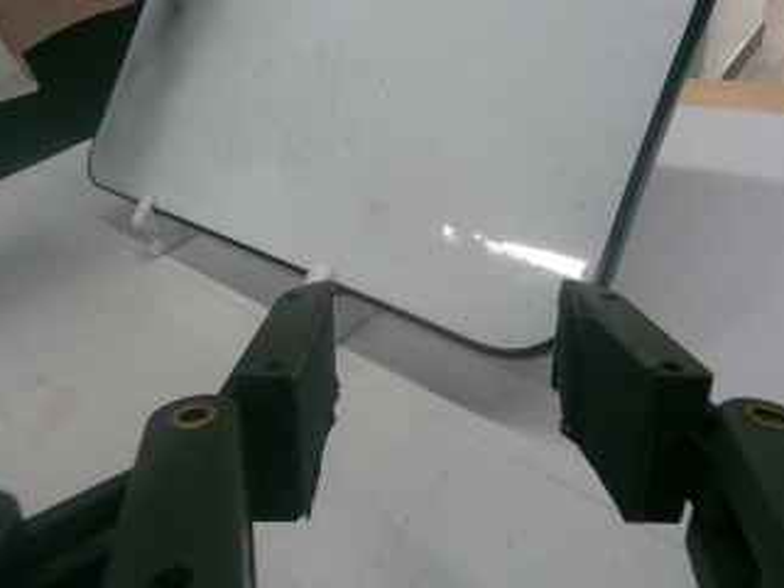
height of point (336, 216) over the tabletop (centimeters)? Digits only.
5.0

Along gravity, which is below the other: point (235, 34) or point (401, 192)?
point (401, 192)

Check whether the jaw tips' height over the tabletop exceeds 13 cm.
No.

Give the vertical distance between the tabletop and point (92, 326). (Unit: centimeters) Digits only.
0.0

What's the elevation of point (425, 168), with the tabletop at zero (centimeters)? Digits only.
7.0

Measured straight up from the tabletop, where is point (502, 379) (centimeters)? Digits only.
0.0

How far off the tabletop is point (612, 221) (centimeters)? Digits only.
6.7

